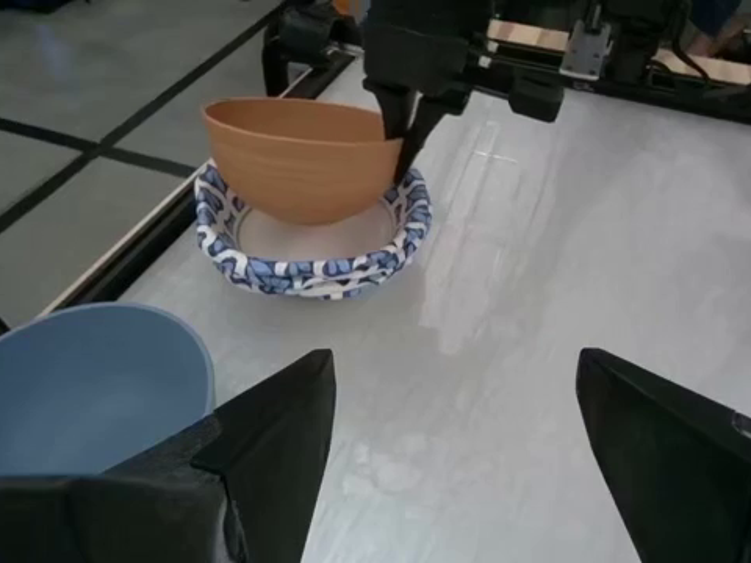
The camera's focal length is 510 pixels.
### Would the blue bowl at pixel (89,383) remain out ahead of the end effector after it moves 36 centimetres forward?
No.

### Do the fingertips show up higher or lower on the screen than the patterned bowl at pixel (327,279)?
Lower.

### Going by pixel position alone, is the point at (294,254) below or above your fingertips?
Above.

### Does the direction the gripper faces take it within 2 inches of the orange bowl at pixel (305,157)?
No.

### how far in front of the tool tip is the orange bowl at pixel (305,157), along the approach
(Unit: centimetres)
25.6 centimetres.

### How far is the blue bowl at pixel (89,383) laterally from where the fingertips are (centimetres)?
22.2 centimetres to the left.

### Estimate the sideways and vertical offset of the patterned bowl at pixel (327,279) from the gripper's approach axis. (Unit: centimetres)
7.1 centimetres to the left; 6.5 centimetres down.

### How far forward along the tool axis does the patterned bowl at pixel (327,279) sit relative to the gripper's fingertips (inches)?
9.8 inches.

